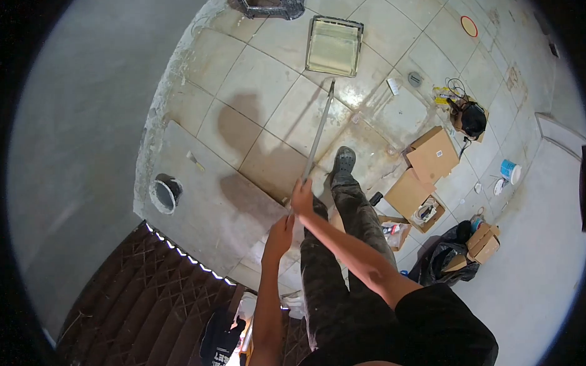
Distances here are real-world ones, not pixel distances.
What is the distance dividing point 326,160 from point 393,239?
0.824 metres

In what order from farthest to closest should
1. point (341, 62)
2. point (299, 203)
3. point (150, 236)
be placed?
point (150, 236), point (341, 62), point (299, 203)

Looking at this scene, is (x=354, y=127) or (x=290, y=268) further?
(x=290, y=268)

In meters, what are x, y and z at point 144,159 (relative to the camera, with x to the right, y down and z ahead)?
(-1.264, -0.210, 1.265)

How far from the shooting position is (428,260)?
127.3 centimetres

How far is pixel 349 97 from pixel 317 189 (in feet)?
2.036

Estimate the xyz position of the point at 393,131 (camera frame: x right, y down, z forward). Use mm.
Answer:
(605, -319, 1023)

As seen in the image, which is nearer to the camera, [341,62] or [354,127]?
[341,62]

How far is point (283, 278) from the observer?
1.600 meters

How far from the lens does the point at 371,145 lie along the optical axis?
1080 mm

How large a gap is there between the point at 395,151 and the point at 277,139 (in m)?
0.732

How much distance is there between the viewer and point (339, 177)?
1099mm

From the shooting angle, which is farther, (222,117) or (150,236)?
(150,236)

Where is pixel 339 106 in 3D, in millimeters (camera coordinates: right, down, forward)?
(263, -440, 1022)

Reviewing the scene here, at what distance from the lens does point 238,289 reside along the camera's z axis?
1.737 meters

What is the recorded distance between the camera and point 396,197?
1.179 meters

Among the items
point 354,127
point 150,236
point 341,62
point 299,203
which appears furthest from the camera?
point 150,236

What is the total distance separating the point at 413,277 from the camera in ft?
4.532

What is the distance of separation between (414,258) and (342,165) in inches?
47.52

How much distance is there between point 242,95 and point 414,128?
1.069 m

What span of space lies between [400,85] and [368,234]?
0.864 metres

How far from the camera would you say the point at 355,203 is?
910mm

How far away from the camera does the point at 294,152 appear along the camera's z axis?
45.22 inches
